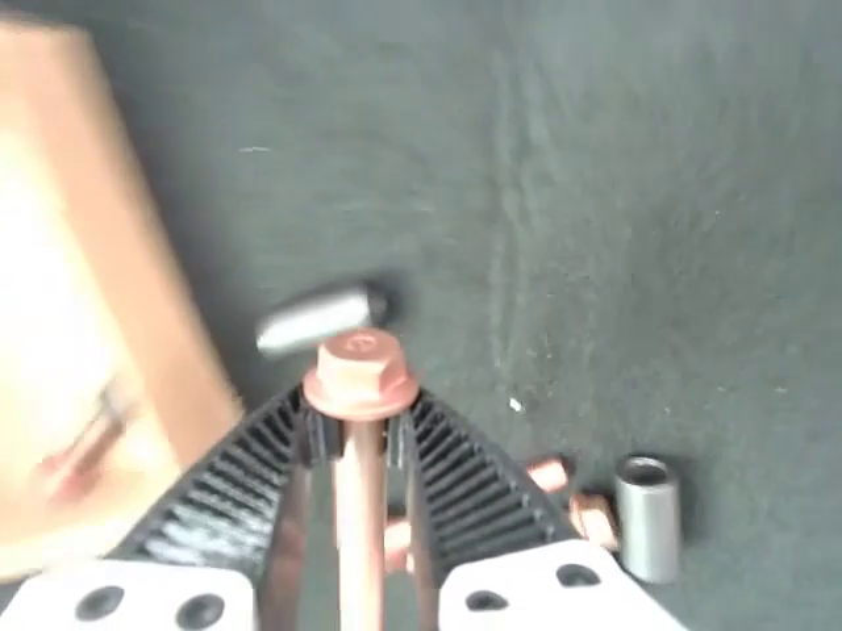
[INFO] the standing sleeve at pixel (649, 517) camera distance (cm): 19.1
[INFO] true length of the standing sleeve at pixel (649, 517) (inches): 1.6
